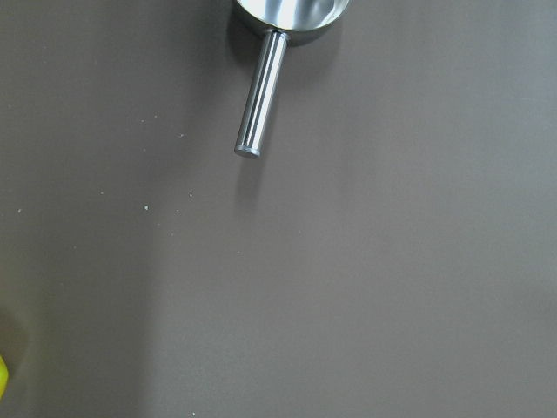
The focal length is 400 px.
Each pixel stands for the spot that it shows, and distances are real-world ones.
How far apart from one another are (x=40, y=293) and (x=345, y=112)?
29.1 centimetres

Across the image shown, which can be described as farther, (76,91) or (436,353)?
(436,353)

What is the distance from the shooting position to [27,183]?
1.045 ft

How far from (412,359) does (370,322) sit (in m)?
0.051

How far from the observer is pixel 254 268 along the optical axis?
34.0cm

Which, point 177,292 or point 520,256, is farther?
point 520,256

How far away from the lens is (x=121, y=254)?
328mm

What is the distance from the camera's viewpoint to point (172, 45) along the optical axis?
0.330m

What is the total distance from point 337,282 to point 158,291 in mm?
150

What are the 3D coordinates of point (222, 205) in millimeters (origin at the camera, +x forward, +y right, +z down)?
(336, -48, -2)

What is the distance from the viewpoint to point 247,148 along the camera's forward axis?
0.283m

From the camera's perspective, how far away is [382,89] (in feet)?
1.149

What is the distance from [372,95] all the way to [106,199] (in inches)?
9.45

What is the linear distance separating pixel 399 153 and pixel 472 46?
0.118 m

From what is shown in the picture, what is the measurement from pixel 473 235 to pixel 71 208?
344mm

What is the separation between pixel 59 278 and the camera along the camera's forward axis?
32.2cm

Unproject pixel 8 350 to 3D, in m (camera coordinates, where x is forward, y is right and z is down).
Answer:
(0.319, -0.216, 0.114)

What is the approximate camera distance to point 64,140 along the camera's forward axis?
12.65 inches

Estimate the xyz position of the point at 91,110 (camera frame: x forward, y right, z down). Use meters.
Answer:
(0.323, -0.151, -0.078)

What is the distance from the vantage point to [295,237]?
0.343 metres
